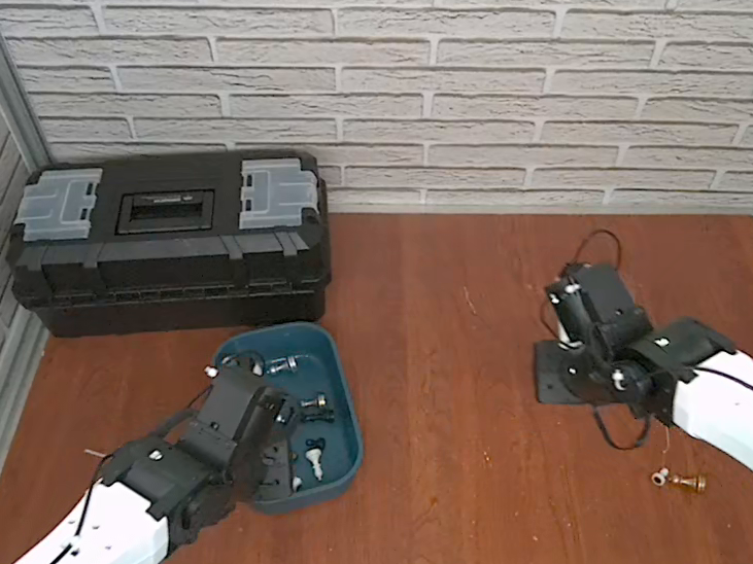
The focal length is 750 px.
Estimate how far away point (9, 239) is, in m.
0.957
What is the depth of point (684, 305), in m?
1.116
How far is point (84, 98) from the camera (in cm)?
110.8
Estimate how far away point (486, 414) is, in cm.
99.5
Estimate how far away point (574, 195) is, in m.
1.254
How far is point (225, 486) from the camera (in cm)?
60.1
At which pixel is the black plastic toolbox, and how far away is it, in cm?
(158, 241), 94.8 cm
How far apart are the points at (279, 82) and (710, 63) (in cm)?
61.7
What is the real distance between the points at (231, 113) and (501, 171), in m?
0.437
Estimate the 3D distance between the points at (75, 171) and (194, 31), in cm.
25.2
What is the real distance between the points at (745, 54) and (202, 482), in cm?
93.2
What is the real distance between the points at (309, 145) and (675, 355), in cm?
73.4
